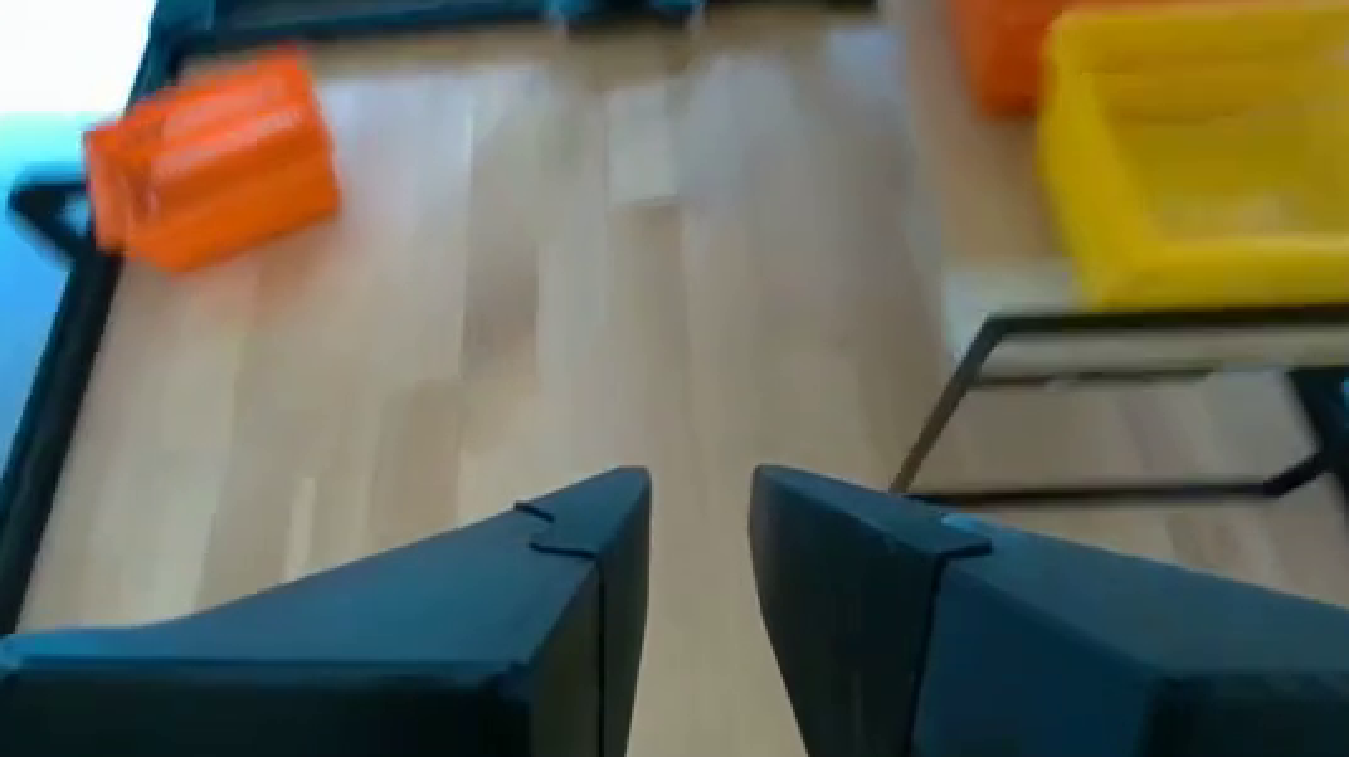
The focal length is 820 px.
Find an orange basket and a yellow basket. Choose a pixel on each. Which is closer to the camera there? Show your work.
Orange basket: pixel (230, 152), depth ≈ 60.2 cm
Yellow basket: pixel (1231, 124), depth ≈ 34.4 cm
Compare the depths: 34.4 < 60.2
Answer: yellow basket
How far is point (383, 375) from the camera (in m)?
0.514
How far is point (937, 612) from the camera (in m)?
0.062
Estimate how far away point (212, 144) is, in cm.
59.8
